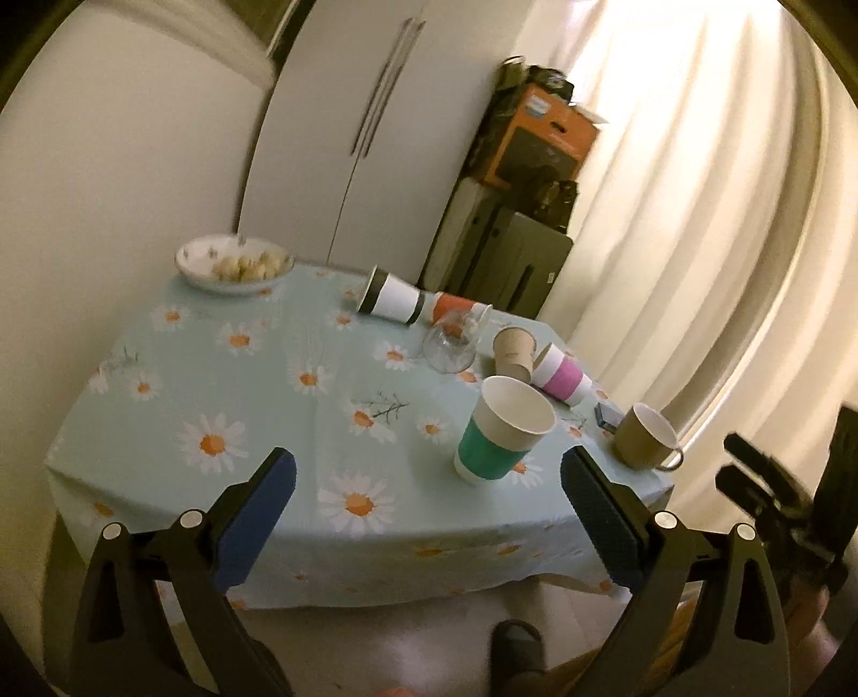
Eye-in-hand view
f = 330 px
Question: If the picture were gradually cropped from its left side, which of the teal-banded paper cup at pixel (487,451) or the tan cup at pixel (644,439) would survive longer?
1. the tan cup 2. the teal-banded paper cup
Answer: 1.

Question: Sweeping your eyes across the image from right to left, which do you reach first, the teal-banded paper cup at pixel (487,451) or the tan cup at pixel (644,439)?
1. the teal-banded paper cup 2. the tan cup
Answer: 2.

